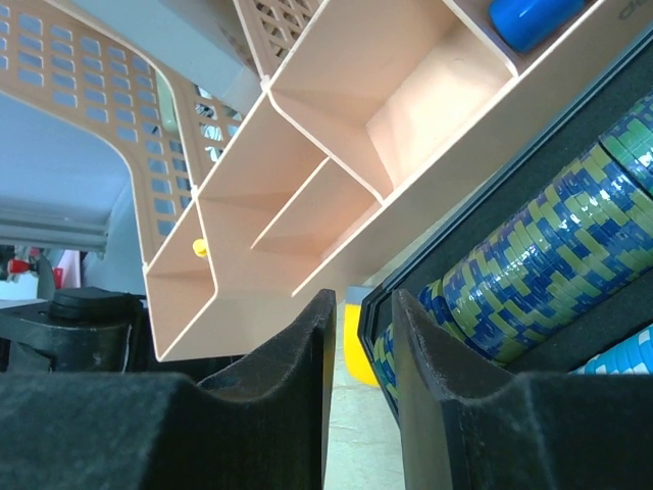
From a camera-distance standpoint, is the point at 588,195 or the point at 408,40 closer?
the point at 588,195

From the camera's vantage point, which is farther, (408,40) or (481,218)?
(408,40)

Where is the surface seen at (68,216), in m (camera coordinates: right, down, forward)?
(-0.352, -0.038, 0.642)

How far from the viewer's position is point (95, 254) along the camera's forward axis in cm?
69.2

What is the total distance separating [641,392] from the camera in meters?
0.03

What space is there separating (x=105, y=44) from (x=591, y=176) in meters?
0.43

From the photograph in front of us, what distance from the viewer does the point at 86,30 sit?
1.330 ft

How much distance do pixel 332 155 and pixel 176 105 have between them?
0.14 metres

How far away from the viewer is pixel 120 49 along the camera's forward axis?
0.42 meters

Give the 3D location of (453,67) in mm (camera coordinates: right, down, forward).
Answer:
(60, -83, 204)

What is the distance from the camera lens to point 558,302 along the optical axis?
0.12 metres

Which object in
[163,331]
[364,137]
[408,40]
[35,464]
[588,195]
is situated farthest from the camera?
[163,331]

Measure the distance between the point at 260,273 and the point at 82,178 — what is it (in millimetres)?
462

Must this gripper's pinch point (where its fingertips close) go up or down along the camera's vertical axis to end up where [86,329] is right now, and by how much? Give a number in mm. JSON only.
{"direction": "down", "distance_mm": 34}

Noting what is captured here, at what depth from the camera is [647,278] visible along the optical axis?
11.3cm

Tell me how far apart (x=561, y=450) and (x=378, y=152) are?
0.21 meters

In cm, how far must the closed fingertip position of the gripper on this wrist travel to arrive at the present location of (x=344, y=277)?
10.4

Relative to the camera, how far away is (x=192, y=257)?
29.5 centimetres

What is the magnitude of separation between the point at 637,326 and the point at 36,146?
62.0 cm

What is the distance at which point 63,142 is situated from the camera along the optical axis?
0.55 m

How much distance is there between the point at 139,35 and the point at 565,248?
7.04 inches

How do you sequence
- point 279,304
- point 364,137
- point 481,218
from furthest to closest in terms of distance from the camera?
point 279,304 → point 364,137 → point 481,218

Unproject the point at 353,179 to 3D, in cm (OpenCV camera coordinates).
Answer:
(1.4, -3.4, 22.7)

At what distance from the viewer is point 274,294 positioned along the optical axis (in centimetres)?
24.7

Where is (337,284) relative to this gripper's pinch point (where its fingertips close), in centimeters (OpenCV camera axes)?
(-0.6, 0.5, 10.8)

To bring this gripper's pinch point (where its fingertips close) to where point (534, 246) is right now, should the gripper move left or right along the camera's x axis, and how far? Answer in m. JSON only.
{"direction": "right", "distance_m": 0.048}
